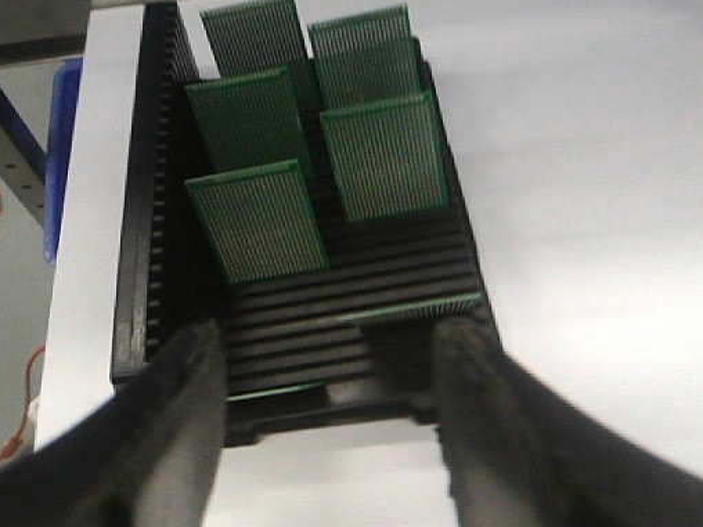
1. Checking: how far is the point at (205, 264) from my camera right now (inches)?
13.6 inches
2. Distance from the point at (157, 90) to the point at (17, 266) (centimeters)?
101.6 centimeters
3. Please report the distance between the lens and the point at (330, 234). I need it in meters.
0.381 meters
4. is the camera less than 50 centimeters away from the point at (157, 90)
yes
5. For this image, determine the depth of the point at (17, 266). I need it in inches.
48.3 inches
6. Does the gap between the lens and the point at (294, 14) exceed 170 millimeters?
yes
